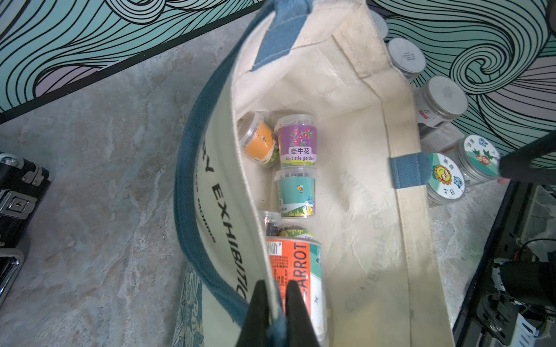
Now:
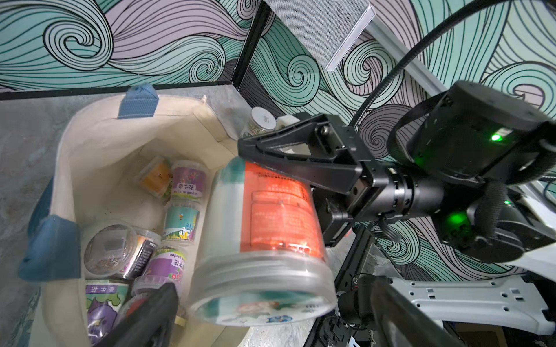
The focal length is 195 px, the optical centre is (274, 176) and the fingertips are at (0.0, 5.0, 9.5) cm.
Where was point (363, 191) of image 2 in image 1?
out of view
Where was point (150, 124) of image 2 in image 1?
[278, 69]
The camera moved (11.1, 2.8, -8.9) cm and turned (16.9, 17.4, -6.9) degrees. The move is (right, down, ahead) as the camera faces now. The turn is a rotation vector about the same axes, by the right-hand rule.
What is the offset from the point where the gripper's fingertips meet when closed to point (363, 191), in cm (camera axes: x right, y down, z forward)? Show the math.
Same point in image 1: out of view, so can't triangulate
Estimated depth: about 14.5 cm
Right of the camera = (x - centre x) * depth / focal length = (363 - 274) * 14.5 / 195 = 6.6 cm
Down from the camera = (y - centre y) * depth / focal length = (191 - 176) * 14.5 / 195 = 1.1 cm
From the fingertips = (right, down, depth) - fingertips = (6.6, 1.1, 14.5) - (0.0, 5.0, 9.5) = (6.6, -3.9, 5.0) cm
Between the fingers? no
